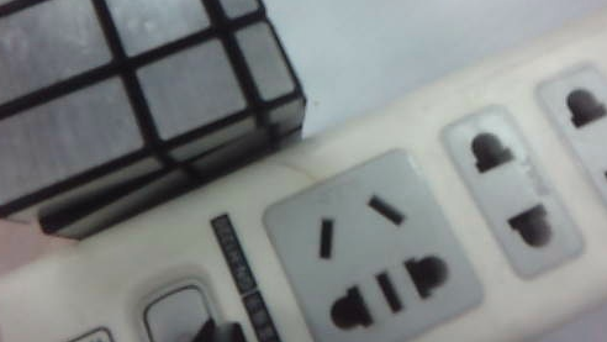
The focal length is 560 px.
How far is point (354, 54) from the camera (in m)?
0.16
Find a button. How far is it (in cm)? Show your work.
Pixel: (177, 315)
Edge pixels: (152, 340), (209, 317)
Size in pixels = √((209 − 152)² + (340 − 317)²) = 61 px
True size ≈ 1.2 cm
Distance = focal length × true size / size in pixels = 560 × 1.2 / 61 = 11.0 cm
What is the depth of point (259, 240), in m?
0.11
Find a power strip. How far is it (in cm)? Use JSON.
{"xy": [416, 241], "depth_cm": 11.3}
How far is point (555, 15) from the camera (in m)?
0.16
